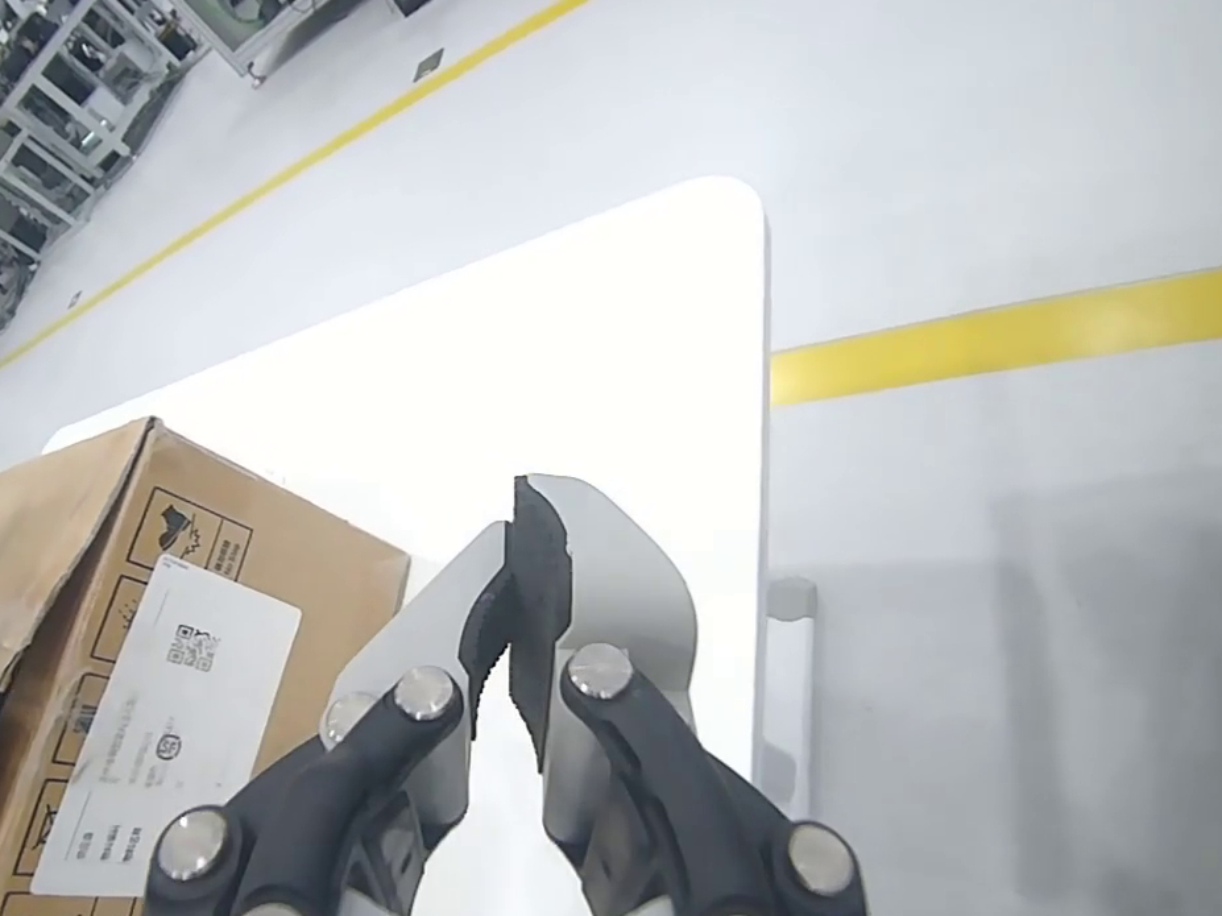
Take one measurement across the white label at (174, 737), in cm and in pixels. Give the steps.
Real size ~ 13.3 cm
Edges: (115, 897), (233, 582)
Apparent size = sqrt((233 - 115)**2 + (897 - 582)**2) = 336 px
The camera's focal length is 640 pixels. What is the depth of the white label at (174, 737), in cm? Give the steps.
Distance = focal length * real size / apparent size = 640 * 13.3 / 336 = 25.3 cm
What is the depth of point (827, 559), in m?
0.832
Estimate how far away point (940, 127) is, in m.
0.983
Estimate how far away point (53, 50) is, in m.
3.745
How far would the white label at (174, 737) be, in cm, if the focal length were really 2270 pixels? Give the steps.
Distance = focal length * real size / apparent size = 2270 * 13.3 / 336 = 89.9 cm
